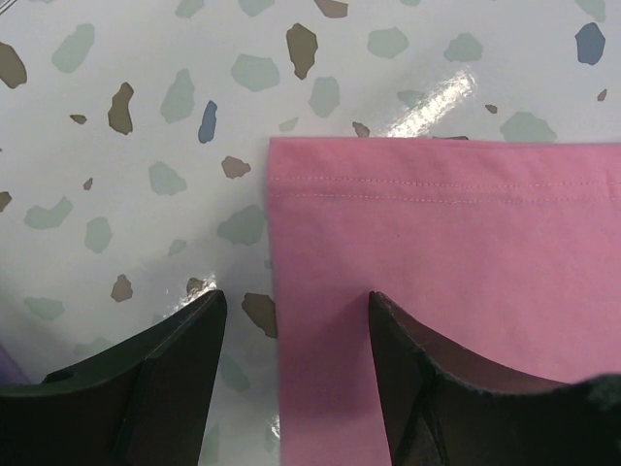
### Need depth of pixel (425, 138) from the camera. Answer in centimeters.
14.7

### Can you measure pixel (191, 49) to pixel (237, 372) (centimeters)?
12.7

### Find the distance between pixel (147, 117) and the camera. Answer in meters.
0.144

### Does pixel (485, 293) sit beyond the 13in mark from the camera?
no

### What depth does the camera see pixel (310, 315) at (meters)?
0.151

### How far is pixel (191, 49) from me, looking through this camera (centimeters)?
14.2

